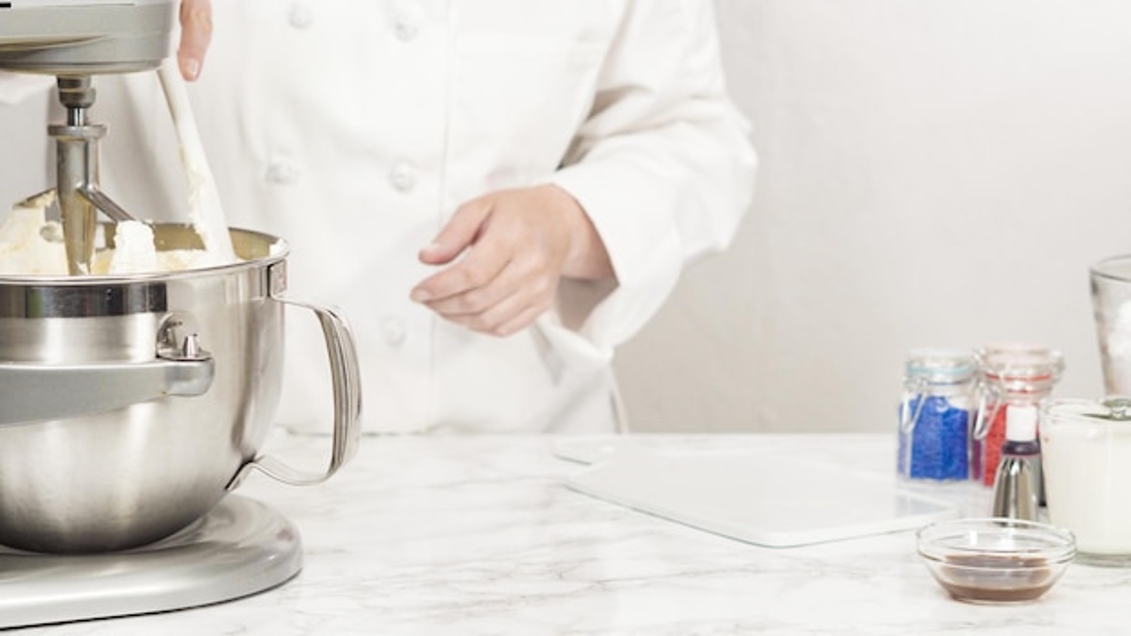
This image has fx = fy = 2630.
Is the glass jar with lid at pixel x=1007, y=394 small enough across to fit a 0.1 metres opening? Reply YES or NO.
YES

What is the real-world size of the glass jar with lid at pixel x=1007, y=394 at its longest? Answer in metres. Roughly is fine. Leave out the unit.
0.1

